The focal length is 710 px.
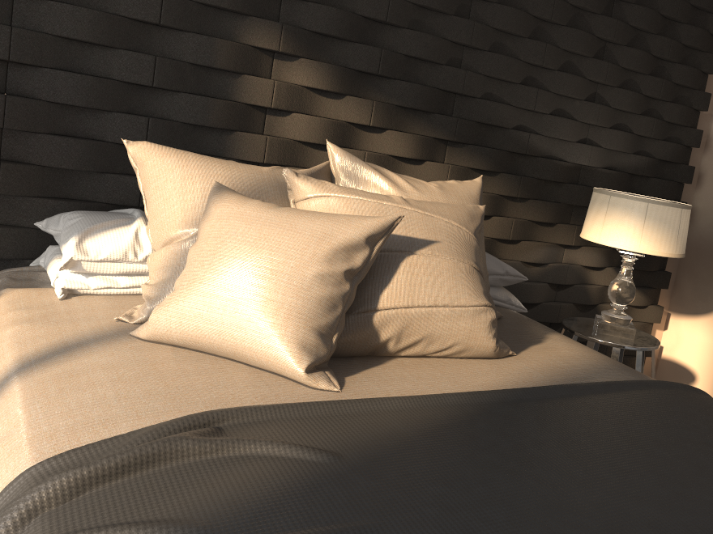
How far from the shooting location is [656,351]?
13.2 ft

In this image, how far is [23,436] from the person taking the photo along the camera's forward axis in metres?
1.35

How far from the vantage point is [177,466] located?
116cm

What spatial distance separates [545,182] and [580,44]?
2.13 feet

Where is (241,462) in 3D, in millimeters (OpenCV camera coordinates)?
(-181, 312, 1181)

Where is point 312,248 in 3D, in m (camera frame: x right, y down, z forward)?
(-0.10, -0.04, 1.64)

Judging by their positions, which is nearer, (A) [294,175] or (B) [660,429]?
(B) [660,429]

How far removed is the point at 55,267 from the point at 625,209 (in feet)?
6.87

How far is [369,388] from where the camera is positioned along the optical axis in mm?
1610

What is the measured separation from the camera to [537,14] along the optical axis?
3.00 m

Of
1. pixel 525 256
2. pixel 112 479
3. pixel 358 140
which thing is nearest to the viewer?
pixel 112 479

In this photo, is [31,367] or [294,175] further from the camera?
[294,175]

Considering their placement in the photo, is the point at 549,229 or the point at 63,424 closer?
the point at 63,424

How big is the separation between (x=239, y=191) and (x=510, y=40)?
161 centimetres

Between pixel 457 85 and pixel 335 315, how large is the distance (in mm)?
1606

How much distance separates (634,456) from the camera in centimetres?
138

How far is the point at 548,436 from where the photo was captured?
1423 mm

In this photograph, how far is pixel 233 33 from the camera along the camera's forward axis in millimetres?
2503

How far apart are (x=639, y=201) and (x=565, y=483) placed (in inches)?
74.5

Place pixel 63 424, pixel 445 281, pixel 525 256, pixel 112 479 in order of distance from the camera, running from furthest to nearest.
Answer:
pixel 525 256 → pixel 445 281 → pixel 63 424 → pixel 112 479

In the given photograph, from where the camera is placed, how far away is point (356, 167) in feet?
7.38

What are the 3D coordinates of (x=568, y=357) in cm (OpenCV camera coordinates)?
(63, 27, 208)

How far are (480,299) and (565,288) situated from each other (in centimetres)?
176
